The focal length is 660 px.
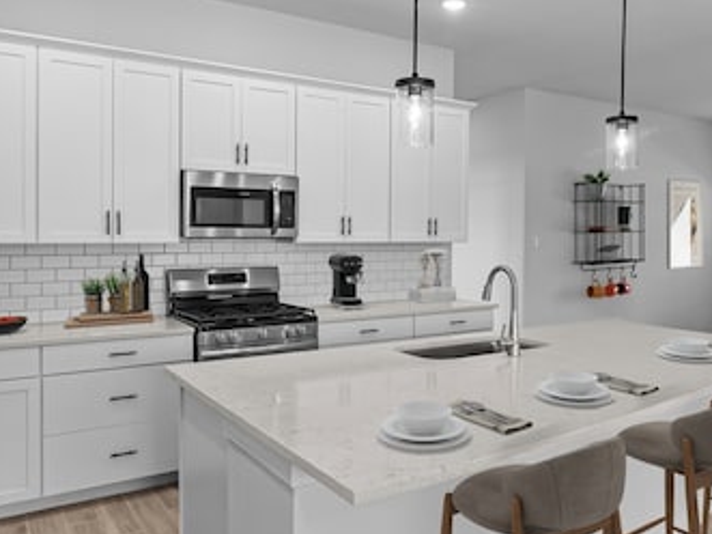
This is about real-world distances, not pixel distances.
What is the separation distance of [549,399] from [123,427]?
7.77 feet

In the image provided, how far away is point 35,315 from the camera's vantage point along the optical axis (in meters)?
3.84

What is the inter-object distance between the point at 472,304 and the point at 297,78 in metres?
2.05

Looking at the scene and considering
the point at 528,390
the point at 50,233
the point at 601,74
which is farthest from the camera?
the point at 601,74

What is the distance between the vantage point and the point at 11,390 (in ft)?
10.8

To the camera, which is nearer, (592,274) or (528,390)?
(528,390)

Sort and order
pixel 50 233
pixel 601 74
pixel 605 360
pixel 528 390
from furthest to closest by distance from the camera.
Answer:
pixel 601 74 > pixel 50 233 > pixel 605 360 > pixel 528 390

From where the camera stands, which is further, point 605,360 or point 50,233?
point 50,233

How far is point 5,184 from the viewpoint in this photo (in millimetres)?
3469

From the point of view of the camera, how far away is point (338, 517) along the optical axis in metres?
1.78

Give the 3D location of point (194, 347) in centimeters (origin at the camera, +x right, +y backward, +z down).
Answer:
(-86, -371, 43)

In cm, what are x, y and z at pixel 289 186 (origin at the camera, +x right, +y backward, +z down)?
(-42, -428, -53)

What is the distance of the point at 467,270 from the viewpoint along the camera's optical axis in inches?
279

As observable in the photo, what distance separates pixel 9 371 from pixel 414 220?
270 cm

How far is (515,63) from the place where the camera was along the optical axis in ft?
18.2

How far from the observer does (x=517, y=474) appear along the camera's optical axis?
5.22 ft

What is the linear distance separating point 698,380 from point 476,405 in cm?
97

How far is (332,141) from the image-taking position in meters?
4.42

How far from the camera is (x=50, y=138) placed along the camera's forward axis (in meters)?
3.56

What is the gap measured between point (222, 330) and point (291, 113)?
4.86 feet

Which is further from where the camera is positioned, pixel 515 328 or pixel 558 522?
pixel 515 328

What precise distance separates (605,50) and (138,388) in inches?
166

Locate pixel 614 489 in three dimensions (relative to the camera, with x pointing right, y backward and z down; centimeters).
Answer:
(68, -172, 58)
